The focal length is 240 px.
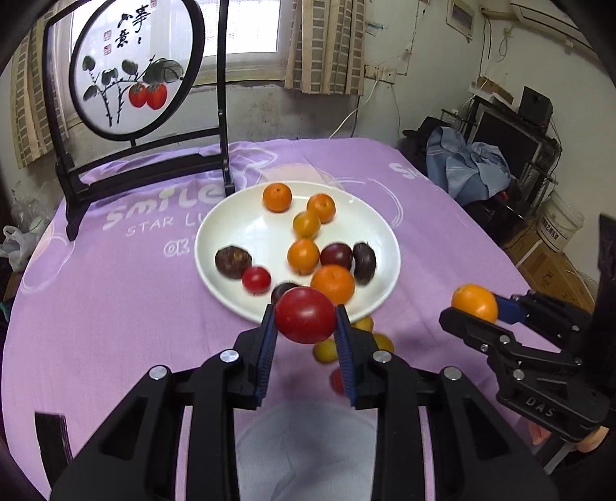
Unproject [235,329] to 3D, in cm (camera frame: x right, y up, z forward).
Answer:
(-7.2, -7.8, 22.8)

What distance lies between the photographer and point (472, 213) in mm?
823

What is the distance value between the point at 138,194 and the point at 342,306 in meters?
0.450

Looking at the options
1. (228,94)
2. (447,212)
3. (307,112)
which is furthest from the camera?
(307,112)

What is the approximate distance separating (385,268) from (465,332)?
16.7 centimetres

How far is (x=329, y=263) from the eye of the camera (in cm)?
26.4

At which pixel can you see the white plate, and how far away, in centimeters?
(231, 235), 31.0 centimeters

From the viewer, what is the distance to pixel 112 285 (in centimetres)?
23.7

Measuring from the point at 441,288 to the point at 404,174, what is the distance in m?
0.299

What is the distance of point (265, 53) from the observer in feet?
2.373

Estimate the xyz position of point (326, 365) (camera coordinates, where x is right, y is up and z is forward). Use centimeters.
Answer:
(2.1, -10.8, 21.1)

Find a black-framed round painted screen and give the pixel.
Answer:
[135, 69]

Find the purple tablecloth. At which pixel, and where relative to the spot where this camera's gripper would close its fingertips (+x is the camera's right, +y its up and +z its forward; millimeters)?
(116, 308), offset (-232, -32, 87)

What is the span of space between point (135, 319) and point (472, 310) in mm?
319

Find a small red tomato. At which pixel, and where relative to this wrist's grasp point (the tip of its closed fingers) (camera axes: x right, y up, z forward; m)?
[256,280], offset (-0.049, 0.008, 0.108)

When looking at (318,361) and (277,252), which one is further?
(277,252)

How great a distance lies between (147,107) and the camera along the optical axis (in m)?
0.262

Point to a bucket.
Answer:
(559, 222)

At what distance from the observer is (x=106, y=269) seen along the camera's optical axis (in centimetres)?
25.2

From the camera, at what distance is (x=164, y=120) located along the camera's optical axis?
0.283 m

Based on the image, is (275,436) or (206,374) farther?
(275,436)

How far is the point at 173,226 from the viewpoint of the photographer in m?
0.318
